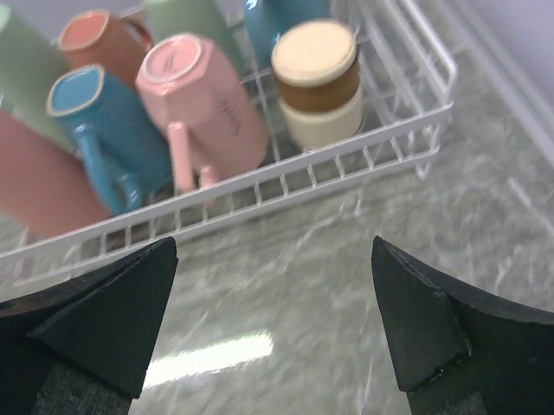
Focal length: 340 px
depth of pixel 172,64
approximately 9.6 inches
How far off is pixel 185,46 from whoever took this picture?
approximately 9.8 inches
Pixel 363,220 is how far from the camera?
approximately 12.8 inches
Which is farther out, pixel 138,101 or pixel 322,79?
pixel 138,101
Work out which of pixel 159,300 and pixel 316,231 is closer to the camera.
pixel 159,300
